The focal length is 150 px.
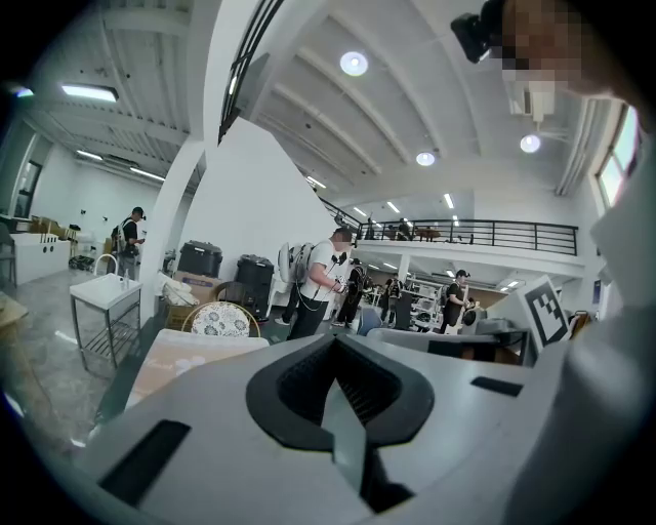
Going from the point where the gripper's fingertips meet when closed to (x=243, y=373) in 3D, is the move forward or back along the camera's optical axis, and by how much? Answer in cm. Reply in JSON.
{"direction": "back", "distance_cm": 5.6}

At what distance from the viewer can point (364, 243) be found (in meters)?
5.918

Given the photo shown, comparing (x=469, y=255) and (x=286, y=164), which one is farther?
(x=469, y=255)

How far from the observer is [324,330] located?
2.849m

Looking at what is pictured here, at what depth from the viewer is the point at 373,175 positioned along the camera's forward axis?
604.1 cm

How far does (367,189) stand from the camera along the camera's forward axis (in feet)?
20.545

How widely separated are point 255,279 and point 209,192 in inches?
66.85

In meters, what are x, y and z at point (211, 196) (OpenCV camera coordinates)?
(-1.994, -1.076, 2.111)

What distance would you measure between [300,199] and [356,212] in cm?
452.3

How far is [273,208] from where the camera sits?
2.838 metres

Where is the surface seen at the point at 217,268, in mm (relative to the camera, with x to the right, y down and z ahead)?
(-1607, 111, 1920)

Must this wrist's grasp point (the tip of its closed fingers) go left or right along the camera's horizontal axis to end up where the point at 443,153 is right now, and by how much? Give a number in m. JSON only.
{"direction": "right", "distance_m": 3.597}

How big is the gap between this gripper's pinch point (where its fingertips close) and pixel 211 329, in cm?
115.6

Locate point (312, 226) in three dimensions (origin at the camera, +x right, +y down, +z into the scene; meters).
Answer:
(-0.424, -0.786, 3.472)

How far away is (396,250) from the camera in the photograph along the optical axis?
16.332 ft

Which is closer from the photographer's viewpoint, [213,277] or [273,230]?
[213,277]

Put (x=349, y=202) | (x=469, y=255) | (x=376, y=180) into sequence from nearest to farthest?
(x=469, y=255), (x=376, y=180), (x=349, y=202)

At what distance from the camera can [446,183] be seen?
4200mm

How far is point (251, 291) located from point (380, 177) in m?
6.282

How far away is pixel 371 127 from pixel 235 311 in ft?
19.450

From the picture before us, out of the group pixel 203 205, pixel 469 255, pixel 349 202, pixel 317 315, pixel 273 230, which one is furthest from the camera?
pixel 349 202

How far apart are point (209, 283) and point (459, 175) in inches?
270.33

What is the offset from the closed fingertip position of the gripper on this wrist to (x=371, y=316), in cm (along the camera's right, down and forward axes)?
(52.4, 67.6, 180.4)

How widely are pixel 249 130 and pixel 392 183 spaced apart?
5.172 meters

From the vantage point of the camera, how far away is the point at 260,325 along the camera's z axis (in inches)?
87.75

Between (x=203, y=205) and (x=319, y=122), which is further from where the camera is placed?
(x=319, y=122)

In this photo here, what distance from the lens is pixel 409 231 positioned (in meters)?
5.338
